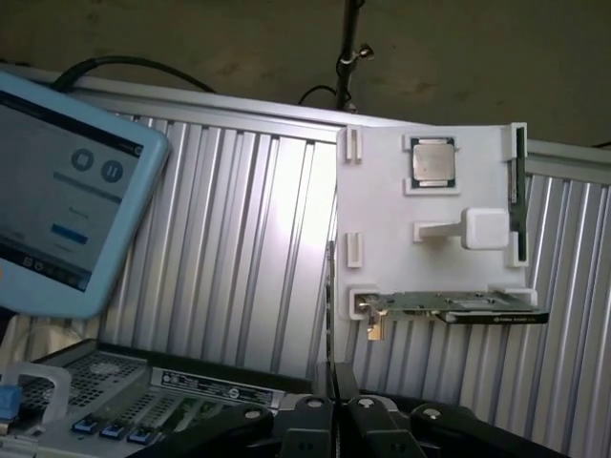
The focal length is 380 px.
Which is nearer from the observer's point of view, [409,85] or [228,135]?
[228,135]

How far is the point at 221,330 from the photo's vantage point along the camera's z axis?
41.2 centimetres

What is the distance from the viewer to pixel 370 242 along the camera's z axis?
0.400m

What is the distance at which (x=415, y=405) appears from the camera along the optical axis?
38.6 cm

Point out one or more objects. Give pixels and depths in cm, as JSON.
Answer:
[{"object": "CPU chip", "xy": [431, 162], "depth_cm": 38.8}, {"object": "white holder", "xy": [382, 219], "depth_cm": 40.1}]

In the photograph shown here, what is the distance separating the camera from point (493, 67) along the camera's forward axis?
127.8cm

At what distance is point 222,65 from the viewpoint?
1302 millimetres

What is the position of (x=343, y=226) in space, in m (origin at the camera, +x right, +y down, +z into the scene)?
(0.041, -0.007, 0.402)

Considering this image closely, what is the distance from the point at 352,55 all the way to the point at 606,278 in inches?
17.83

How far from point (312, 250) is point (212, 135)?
0.560 feet

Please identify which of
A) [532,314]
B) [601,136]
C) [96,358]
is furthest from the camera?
[601,136]

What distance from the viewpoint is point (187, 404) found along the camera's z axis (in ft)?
1.219

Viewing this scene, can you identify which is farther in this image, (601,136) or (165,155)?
(601,136)

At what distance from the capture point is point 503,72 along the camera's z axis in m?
1.276

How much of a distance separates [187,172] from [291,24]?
1111 millimetres

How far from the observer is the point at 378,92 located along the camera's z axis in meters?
1.281

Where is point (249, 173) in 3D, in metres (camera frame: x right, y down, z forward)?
(-0.061, -0.067, 0.418)

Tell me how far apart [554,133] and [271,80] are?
97.5 centimetres
